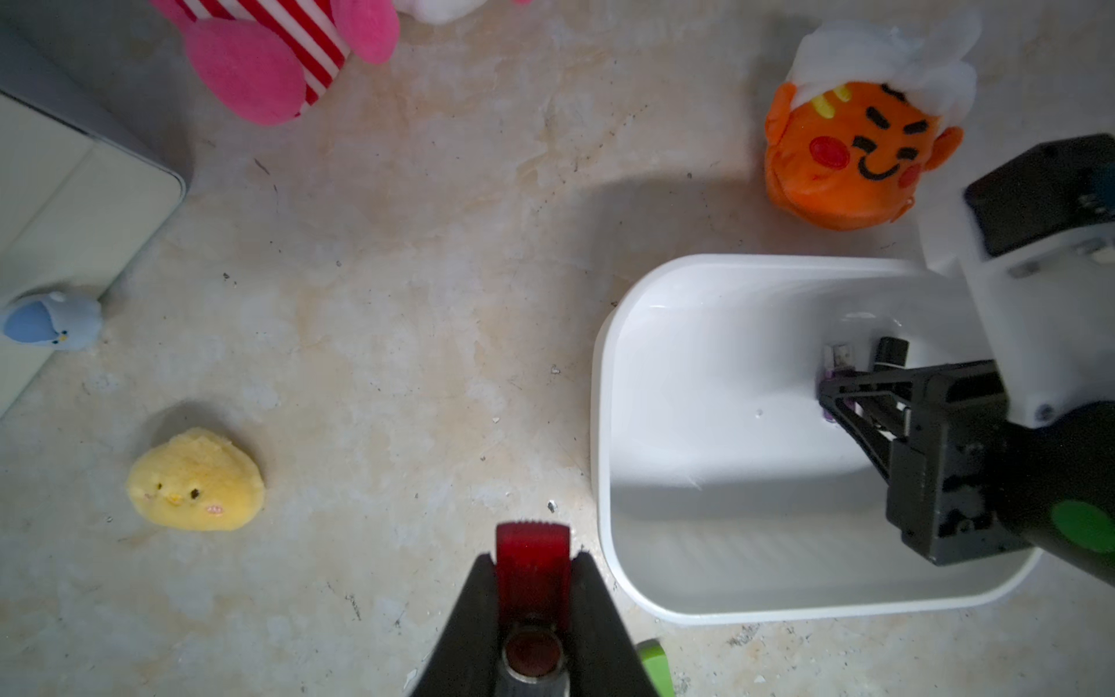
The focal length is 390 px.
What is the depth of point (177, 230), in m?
0.22
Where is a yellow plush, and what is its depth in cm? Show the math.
Location: (195, 482)
Endpoints: (170, 439), (219, 529)
Span in pixels = sqrt((219 - 170)^2 + (529 - 439)^2) = 102 px
Real span ≈ 5.0 cm
Depth = focal length * real span / span in pixels = 390 * 5.0 / 102 = 19.1 cm
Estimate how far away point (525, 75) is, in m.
0.23
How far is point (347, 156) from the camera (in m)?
0.23
